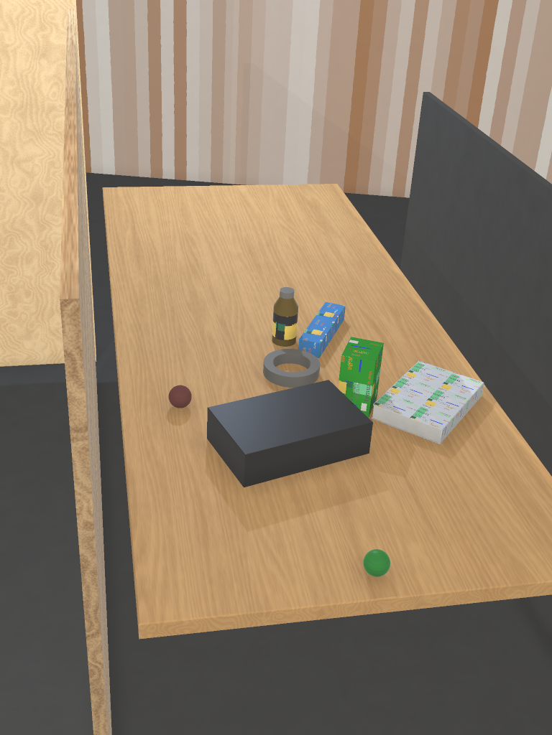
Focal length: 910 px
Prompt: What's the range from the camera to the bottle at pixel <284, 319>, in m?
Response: Approximately 1.89 meters

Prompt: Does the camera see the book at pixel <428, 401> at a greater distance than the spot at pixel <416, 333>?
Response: No

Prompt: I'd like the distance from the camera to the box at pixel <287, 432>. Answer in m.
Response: Approximately 1.53 meters

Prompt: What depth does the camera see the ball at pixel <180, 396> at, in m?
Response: Approximately 1.67 meters

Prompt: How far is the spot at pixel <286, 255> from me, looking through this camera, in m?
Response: Approximately 2.34 meters

